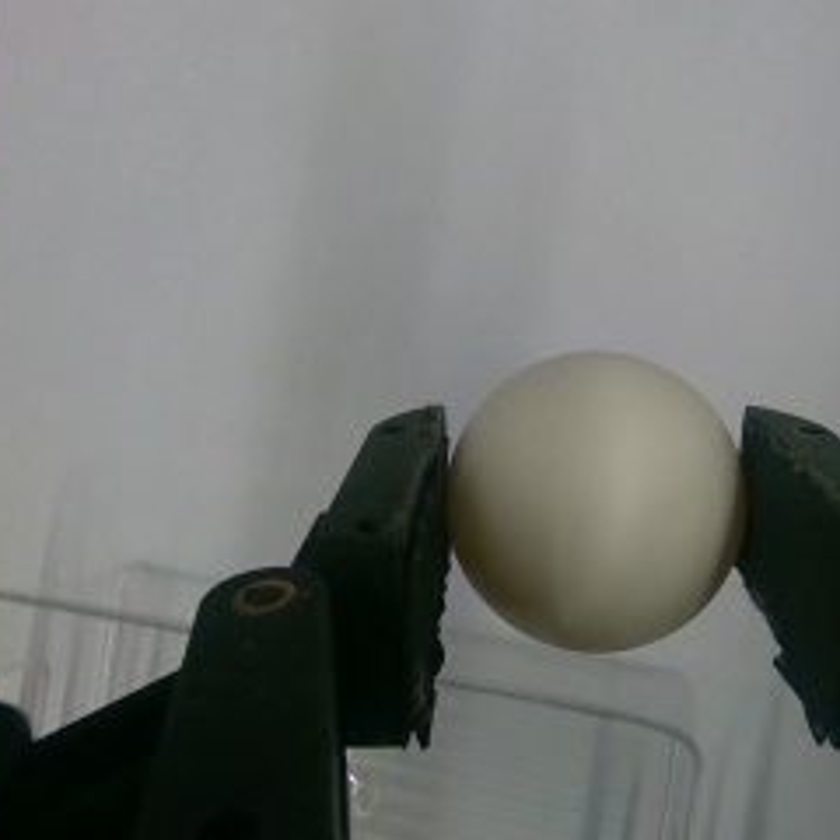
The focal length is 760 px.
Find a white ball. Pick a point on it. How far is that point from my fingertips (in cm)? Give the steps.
Where the fingertips would meet: pixel (593, 470), depth: about 11.4 cm
White ball: pixel (596, 488), depth: about 7.9 cm
Ahead = object depth - fingertip depth = 7.9 - 11.4 = -3.5 cm
Right of the fingertips: about -0.3 cm
Down from the fingertips: about 0.0 cm
Total distance = sqrt(ahead^2 + right^2 + down^2) = sqrt((-3.5)^2 + (-0.3)^2 + 0.0^2) = 3.5 cm
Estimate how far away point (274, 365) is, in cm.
33.6
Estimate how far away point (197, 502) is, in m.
0.34
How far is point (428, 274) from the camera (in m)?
0.33
